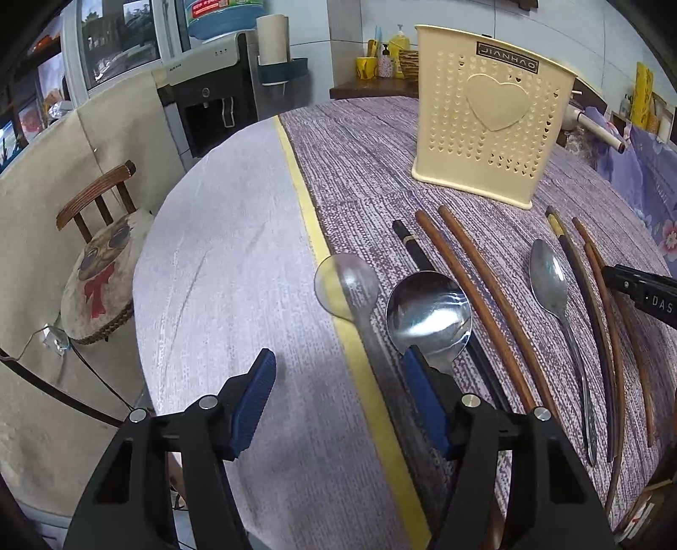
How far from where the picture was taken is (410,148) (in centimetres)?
28.5

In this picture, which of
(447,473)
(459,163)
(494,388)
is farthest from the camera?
(459,163)

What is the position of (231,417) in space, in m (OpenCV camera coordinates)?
(-0.033, 0.040, 0.066)

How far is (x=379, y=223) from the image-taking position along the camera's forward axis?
193 mm

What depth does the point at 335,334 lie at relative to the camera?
0.14 meters

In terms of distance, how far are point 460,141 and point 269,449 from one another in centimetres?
26.2

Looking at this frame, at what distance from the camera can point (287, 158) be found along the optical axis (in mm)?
279

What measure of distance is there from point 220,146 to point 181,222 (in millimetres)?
208

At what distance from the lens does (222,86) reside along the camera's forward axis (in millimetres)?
533

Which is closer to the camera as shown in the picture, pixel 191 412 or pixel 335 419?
pixel 191 412

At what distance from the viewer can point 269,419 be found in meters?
0.11

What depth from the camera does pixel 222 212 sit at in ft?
0.72

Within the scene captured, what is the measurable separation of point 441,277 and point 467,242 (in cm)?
6.0

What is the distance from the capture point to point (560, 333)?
12.2 centimetres

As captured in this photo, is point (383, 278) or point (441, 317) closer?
point (441, 317)

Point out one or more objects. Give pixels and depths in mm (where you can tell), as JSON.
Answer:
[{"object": "clear plastic spoon", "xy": [347, 284]}, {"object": "shiny round steel spoon", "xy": [427, 313], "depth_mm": 120}]

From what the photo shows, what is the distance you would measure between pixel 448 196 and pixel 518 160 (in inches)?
3.17

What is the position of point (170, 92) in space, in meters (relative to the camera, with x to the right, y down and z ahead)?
(-0.567, -0.646, 0.548)
